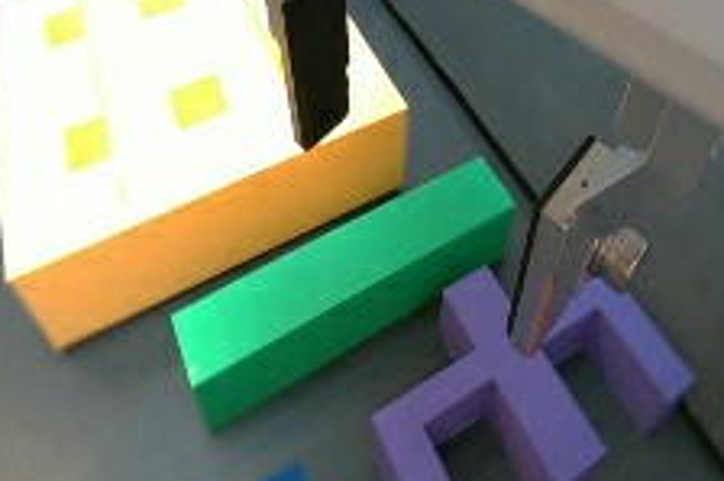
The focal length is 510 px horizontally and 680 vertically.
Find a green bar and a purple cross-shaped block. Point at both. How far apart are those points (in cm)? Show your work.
Green bar: pixel (250, 340), depth ≈ 25.6 cm
Purple cross-shaped block: pixel (544, 434), depth ≈ 24.5 cm
Gap across the image ≈ 15.0 cm
Depth gap = 25.6 - 24.5 = 1.1 cm
Straight-line distance = √(gap across the image² + depth gap²) = √(15.0² + 1.1²) = 15.0 cm
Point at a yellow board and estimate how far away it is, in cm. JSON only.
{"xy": [147, 150], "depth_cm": 29.3}
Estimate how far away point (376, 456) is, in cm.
26.3
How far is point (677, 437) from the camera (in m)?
0.280
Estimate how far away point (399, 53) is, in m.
0.434
